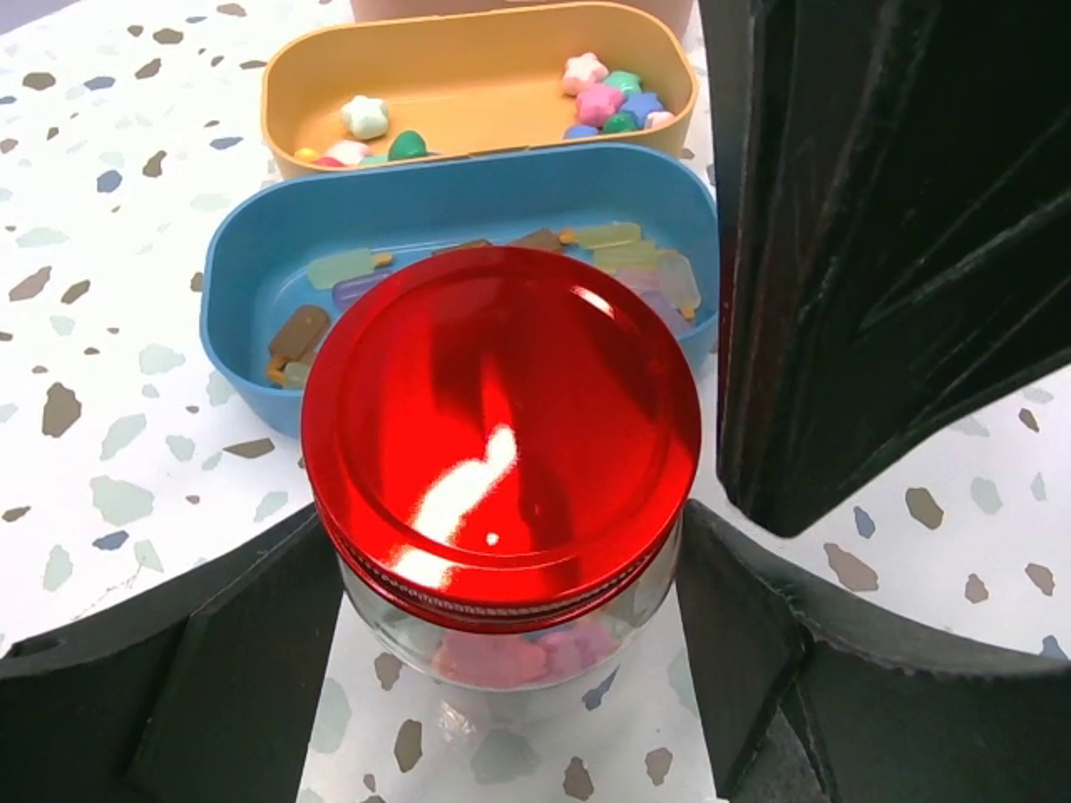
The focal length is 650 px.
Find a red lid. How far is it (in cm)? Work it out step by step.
Location: (499, 422)
Opposite edges: (303, 439), (700, 439)
Span in the image = 700 - 303 = 397 px
Physical span: about 5.9 cm
Distance from the camera = focal length * physical span / span in the image = 650 * 5.9 / 397 = 9.7 cm
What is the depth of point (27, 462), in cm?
23.8
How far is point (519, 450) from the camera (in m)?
0.097
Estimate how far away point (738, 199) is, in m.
0.084
